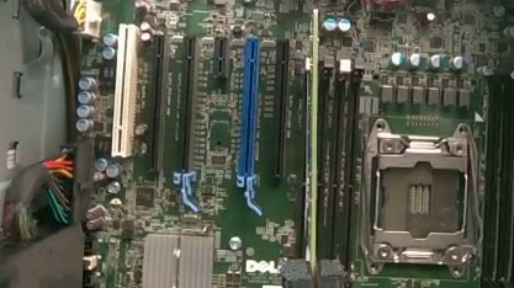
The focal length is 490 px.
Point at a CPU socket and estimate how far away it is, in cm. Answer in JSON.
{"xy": [419, 198], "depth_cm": 32.2}
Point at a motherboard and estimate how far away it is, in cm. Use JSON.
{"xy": [365, 128], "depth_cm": 32.3}
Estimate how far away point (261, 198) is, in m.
0.324
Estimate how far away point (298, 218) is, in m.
0.323
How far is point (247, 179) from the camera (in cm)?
31.2
